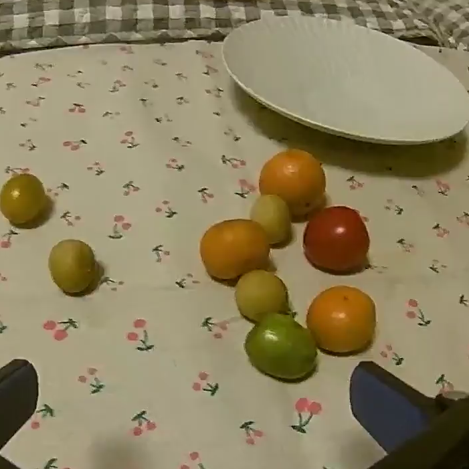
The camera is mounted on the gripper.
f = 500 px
The span of the red tomato at (x=337, y=237) from edge to edge is 3.7 centimeters.
Measured from the camera, the white plate at (x=352, y=81) is 42.0 centimeters away.
Ranking the red tomato at (x=337, y=237) and the green fruit at (x=282, y=349) by depth, the farther comes out as the red tomato.
